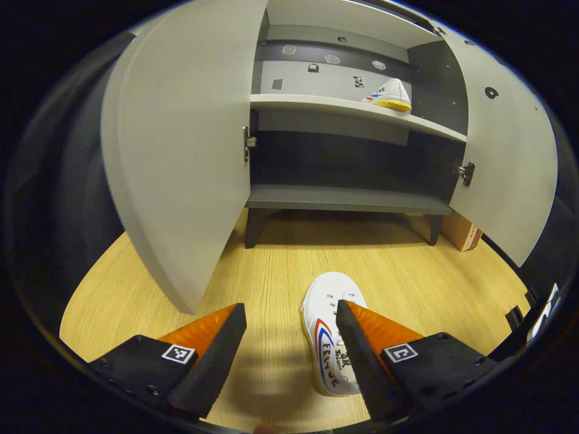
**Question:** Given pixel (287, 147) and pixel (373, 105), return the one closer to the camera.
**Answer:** pixel (373, 105)

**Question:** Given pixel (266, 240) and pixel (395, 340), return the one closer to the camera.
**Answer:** pixel (395, 340)

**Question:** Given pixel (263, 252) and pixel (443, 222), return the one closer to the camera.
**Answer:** pixel (263, 252)

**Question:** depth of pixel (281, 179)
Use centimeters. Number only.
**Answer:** 42.0

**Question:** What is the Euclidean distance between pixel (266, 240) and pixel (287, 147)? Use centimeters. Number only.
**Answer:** 31.0

